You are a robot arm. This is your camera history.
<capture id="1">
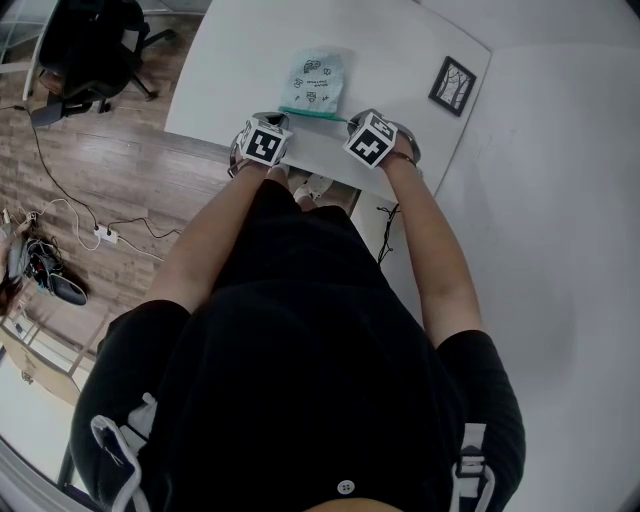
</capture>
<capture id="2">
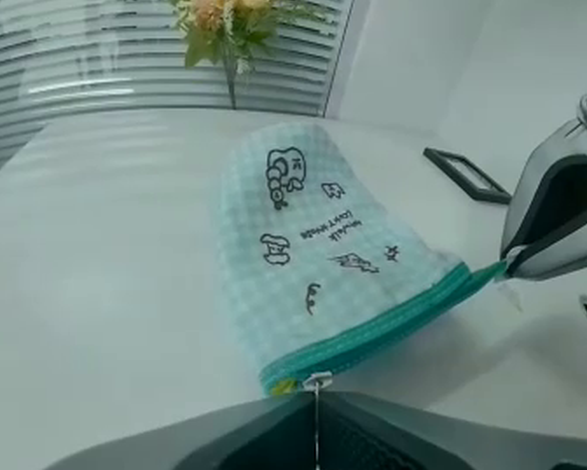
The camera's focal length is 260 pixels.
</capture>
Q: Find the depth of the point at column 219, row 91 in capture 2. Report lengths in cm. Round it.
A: Estimated at 47 centimeters.
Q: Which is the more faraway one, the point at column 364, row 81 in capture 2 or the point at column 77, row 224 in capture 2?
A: The point at column 364, row 81 in capture 2 sits farther back.
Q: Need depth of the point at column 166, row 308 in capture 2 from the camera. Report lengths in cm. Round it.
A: 15 centimeters, roughly.
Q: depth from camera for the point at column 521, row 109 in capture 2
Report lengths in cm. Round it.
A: It's 39 centimeters away.
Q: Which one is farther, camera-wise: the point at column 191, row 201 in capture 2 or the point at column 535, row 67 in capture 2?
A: The point at column 535, row 67 in capture 2.
